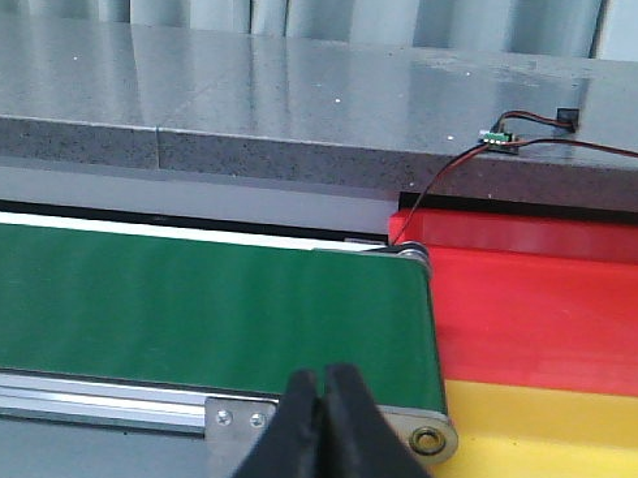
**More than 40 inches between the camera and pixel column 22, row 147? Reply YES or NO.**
NO.

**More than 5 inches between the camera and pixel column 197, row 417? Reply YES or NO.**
YES.

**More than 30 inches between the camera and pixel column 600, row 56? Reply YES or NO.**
YES.

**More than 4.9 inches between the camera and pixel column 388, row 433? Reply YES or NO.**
NO.

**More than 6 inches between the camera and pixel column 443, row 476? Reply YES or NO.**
YES.

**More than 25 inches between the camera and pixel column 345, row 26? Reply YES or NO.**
YES.

